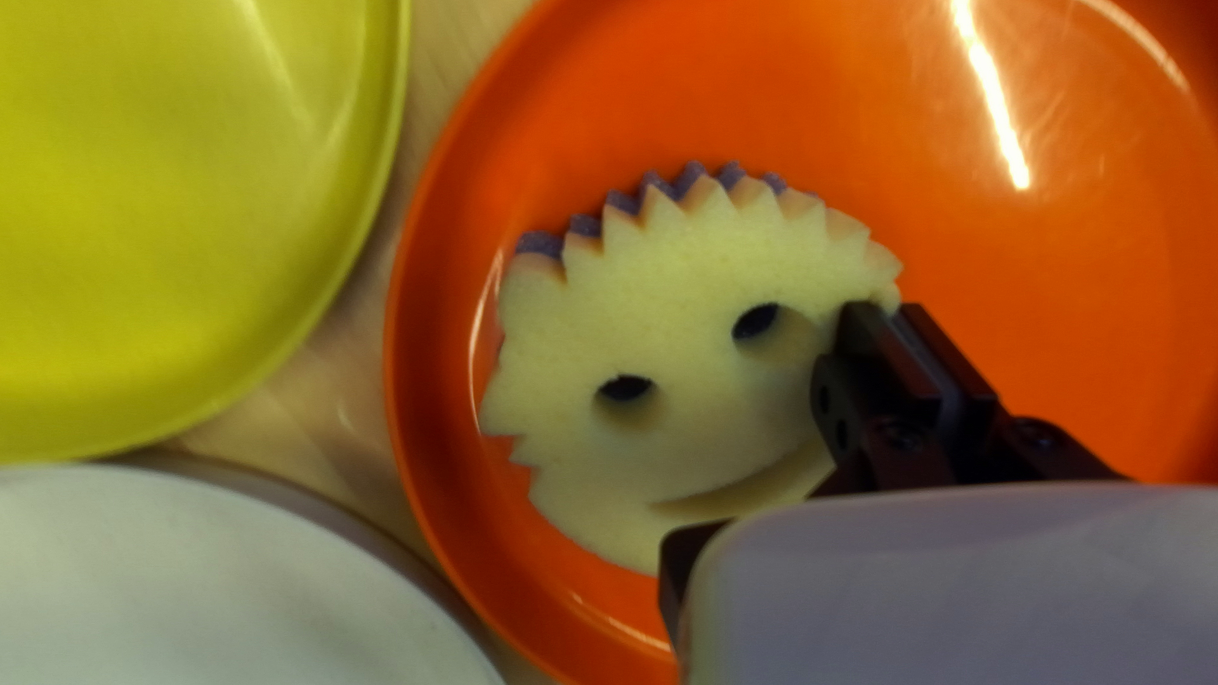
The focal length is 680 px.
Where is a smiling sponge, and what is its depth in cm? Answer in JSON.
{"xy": [670, 307], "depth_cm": 14.9}
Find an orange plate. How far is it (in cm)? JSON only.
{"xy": [839, 91], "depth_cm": 16.8}
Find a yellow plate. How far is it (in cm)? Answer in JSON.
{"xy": [200, 115], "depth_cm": 16.8}
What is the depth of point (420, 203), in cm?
15.7
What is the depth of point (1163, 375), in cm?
19.8
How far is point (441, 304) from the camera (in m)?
0.183
